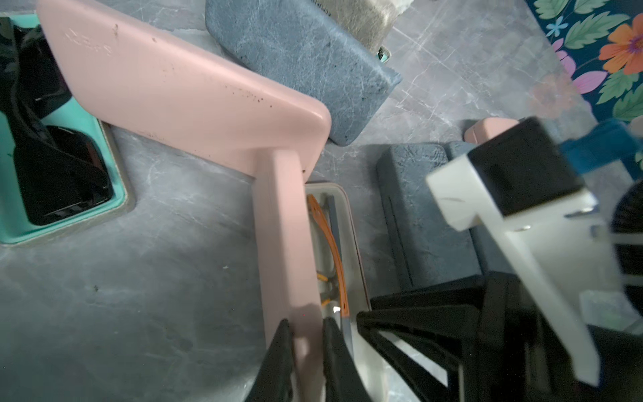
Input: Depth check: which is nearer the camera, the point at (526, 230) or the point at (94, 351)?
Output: point at (526, 230)
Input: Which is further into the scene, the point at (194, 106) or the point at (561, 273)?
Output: point at (194, 106)
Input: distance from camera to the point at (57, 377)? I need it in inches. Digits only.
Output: 5.1
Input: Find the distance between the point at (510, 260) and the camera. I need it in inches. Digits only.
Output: 3.5
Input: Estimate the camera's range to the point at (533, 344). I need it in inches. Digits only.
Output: 3.5
